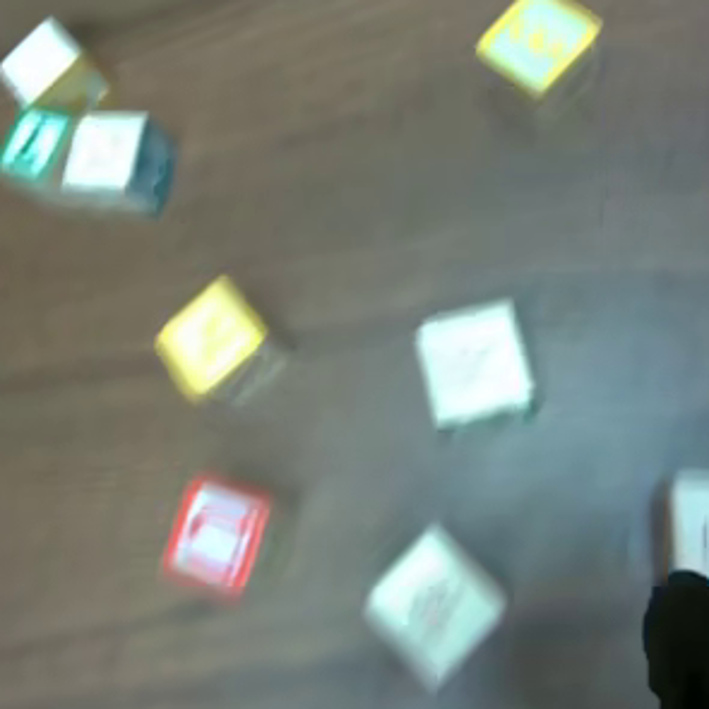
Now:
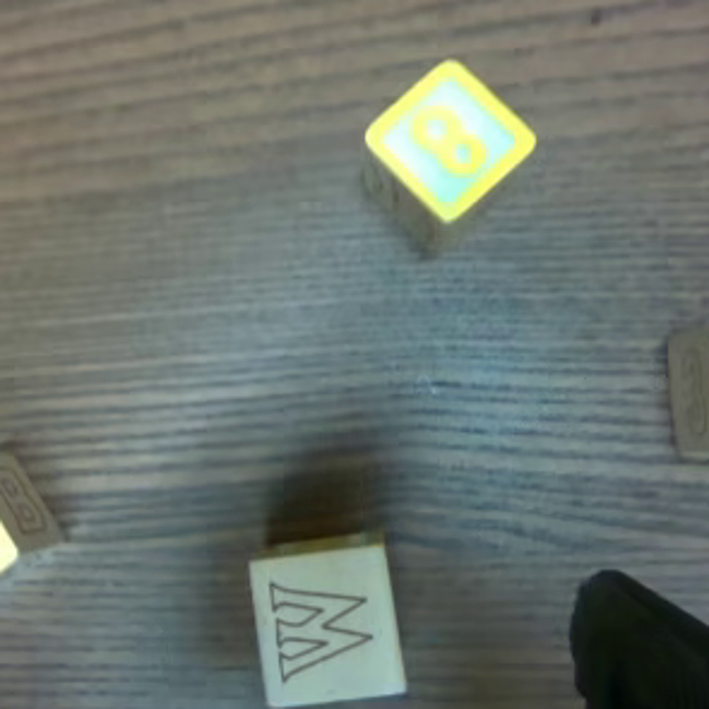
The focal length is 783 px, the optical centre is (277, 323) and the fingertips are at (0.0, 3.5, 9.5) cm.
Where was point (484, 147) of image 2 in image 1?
[564, 35]
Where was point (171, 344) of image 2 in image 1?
[355, 222]
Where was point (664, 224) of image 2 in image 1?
out of view
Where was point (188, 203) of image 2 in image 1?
[358, 129]
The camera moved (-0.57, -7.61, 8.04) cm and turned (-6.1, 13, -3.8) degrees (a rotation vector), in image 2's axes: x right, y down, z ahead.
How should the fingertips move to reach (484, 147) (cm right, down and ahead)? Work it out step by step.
Same point in image 1: (564, 35)
Lens distortion: small
Corrected for the turn = (564, 35) rotated by (6.1, -13, 3.8) degrees = (403, -30)
Parallax in y = -30 - 147 = -177 px
Pixels from centre = -30 - 323 = -353 px
Depth = (focal length * move down - pixels from centre * move ahead) / parallax = (783 * (-7.61) - (-353) * 8.04) / (-177) = (-5958.63 - (-2838.12)) / (-177) = -3120.51 / (-177) = 17.6 cm
Right of the camera = (x - centre x) * depth / focal length = (484 - 277) * 17.6 / 783 = 4.7 cm
Down from the camera = (y - centre y) * depth / focal length = (147 - 323) * 17.6 / 783 = -4.0 cm
Offset = (right, down, depth) - fingertips = (4.7, -4.0, 17.6) - (0.0, 3.5, 9.5) = (4.7, -7.5, 8.1) cm
Would closing now pinch that exact spot? no
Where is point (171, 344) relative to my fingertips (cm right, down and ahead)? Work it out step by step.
Same point in image 1: (355, 222)
Lens distortion: small
Corrected for the turn = (355, 222) rotated by (6.1, -13, 3.8) degrees = (186, 135)
Parallax in y = 135 - 344 = -209 px
Pixels from centre = 135 - 323 = -188 px
Depth = (focal length * move down - pixels from centre * move ahead) / parallax = (783 * (-7.61) - (-188) * 8.04) / (-209) = (-5958.63 - (-1511.52)) / (-209) = -4447.11 / (-209) = 21.3 cm
Right of the camera = (x - centre x) * depth / focal length = (171 - 277) * 21.3 / 783 = -2.9 cm
Down from the camera = (y - centre y) * depth / focal length = (344 - 323) * 21.3 / 783 = 0.6 cm
Offset = (right, down, depth) - fingertips = (-2.9, 0.6, 21.3) - (0.0, 3.5, 9.5) = (-2.9, -2.9, 11.8) cm
Would closing now pinch that exact spot? no
